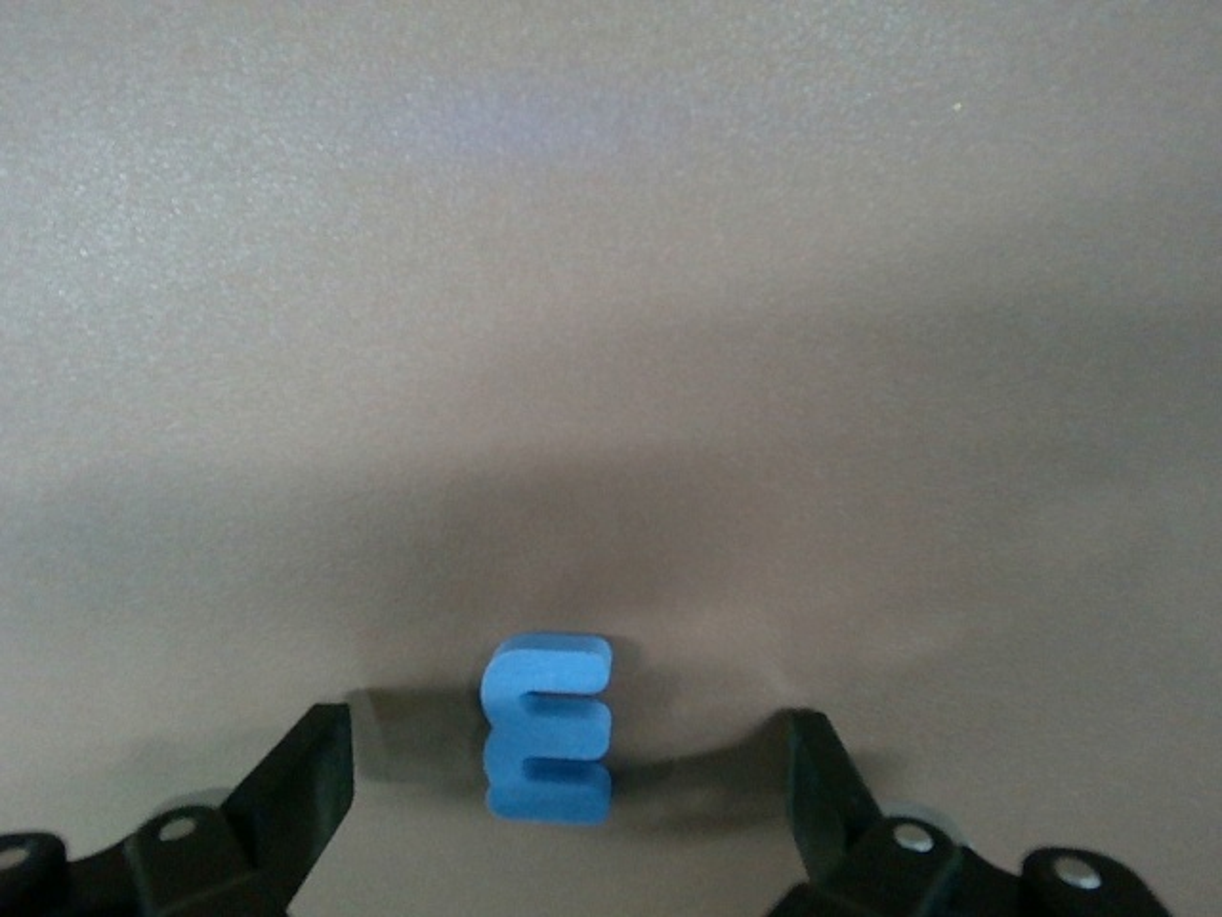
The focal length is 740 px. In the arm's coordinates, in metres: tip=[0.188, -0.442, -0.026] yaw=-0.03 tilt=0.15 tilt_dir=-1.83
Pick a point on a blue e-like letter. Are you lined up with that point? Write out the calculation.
Blue e-like letter: pixel (548, 740)
Where the gripper would land: (570, 746)
Gap right in the image ≈ -0.002 m
Gap up in the image ≈ 0.017 m
Image right, in the arm's axes = (cos(yaw), sin(yaw)) = (cos(-0.03), sin(-0.03)) = (1.000, -0.030)
Image up, in the arm's axes = (-sin(yaw), cos(yaw)) = (0.030, 1.000)
Move = gap right × image right + gap up × image up = -0.002 × (1.000, -0.030) + 0.017 × (0.030, 1.000) = (-0.001, 0.017) m
Goal = tip + move = (0.188, -0.442) + (-0.001, 0.017) = (0.187, -0.425) m
Length of the move = √((-0.001)² + 0.017²) = 0.017 m
Lined up (within 0.02 m)? 0.017 < 0.02, so yes
